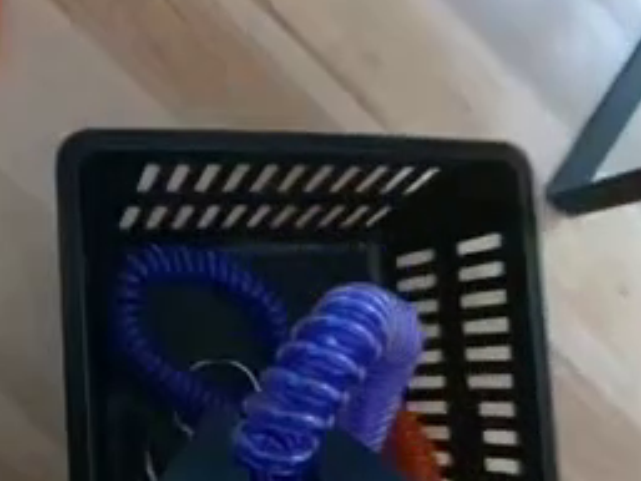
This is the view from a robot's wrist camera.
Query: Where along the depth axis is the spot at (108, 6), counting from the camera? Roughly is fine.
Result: 22cm
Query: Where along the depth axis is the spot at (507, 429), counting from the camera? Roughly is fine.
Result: 20cm
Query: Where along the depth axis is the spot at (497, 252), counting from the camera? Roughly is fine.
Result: 21cm
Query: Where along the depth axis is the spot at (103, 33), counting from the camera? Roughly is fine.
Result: 22cm
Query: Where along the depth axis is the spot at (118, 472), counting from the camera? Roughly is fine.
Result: 20cm
